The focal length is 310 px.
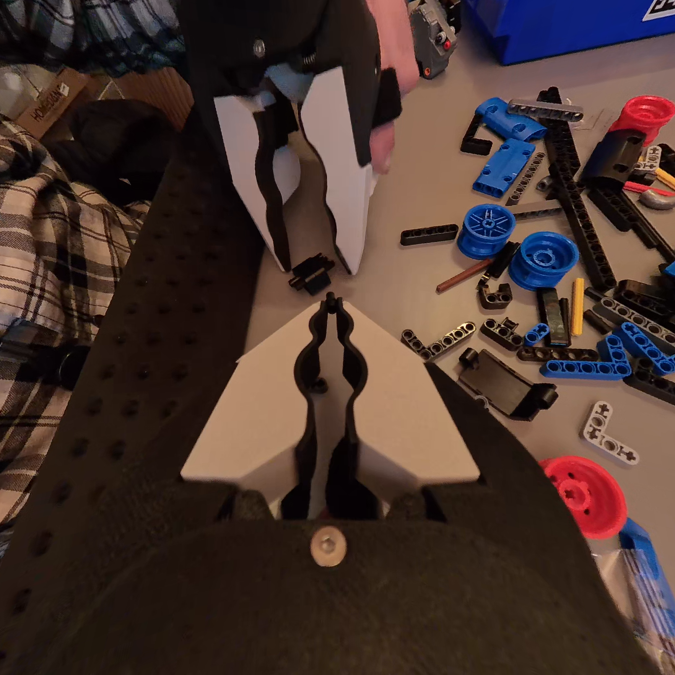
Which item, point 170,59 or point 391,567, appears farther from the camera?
point 170,59

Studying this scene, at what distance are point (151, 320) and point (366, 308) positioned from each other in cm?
13.9

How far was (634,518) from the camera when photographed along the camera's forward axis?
0.142 m

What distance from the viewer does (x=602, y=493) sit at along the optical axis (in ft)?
0.445

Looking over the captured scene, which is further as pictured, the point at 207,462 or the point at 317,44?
the point at 317,44

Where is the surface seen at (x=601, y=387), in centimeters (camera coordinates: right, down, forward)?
(14.0, 2.6, 16.7)

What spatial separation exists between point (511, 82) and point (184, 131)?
307 millimetres

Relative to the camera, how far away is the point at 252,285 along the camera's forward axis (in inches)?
8.47

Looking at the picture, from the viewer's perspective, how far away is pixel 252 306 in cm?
21.4

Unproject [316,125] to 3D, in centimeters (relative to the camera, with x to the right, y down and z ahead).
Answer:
(-1.1, -10.3, 14.7)

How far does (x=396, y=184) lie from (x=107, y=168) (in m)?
0.465

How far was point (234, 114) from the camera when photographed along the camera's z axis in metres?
0.158

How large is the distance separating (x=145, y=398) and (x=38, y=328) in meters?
0.079

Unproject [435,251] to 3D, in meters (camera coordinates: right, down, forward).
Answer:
(0.068, -0.062, 0.217)

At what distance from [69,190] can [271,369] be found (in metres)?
0.258

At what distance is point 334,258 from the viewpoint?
223mm

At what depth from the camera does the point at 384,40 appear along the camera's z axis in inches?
5.73

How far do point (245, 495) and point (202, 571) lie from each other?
0.046ft

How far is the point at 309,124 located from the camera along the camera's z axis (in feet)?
0.484

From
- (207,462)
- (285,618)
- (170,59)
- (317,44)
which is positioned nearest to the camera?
(285,618)

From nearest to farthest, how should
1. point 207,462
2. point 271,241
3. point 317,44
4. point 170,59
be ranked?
point 207,462 → point 317,44 → point 271,241 → point 170,59

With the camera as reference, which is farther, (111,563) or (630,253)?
(630,253)

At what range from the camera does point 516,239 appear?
0.213 metres
